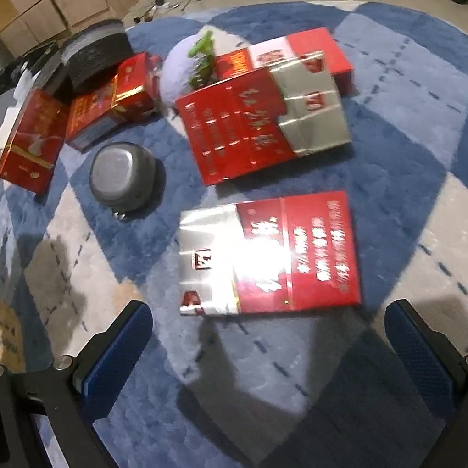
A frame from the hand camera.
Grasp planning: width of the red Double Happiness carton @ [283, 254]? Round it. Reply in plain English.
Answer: Around 0.06 m, I'd say.
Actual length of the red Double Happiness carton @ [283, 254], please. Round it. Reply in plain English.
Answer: Somewhere around 0.10 m.
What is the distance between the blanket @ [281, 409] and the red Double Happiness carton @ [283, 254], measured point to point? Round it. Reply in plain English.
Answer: It's about 0.10 m.
